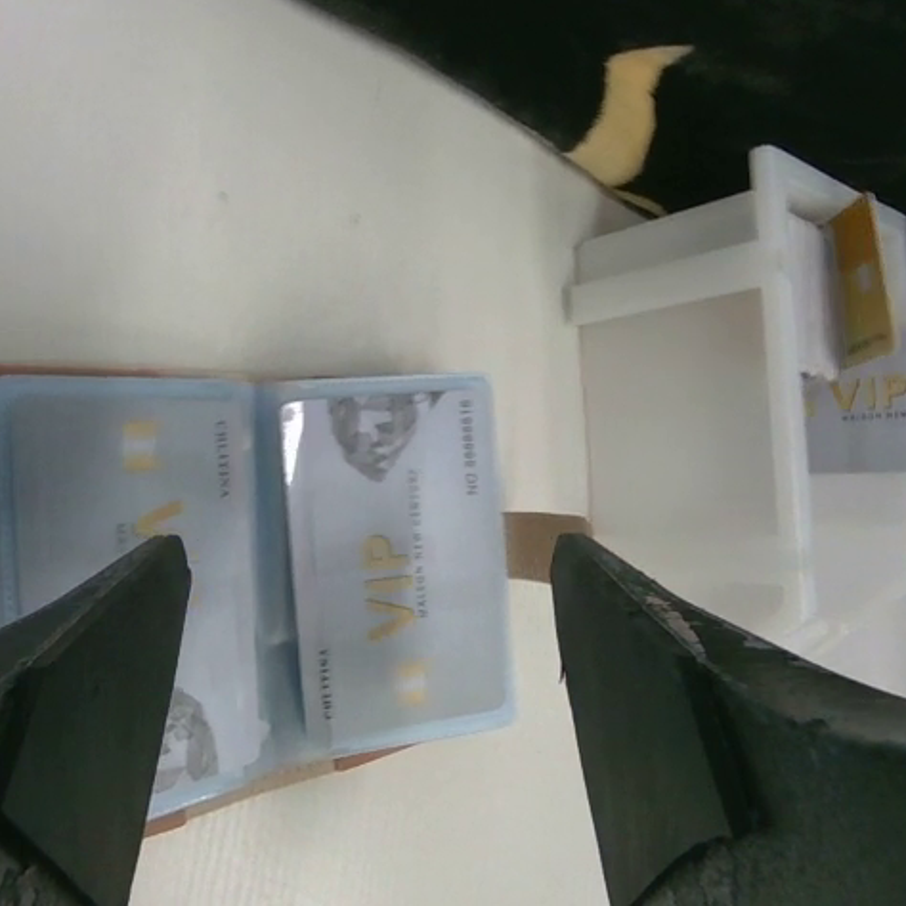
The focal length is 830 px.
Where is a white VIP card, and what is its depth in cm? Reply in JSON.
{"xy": [398, 557], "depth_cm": 21.1}
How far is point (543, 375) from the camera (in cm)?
29.1
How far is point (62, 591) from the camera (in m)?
0.17
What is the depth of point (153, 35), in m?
0.20
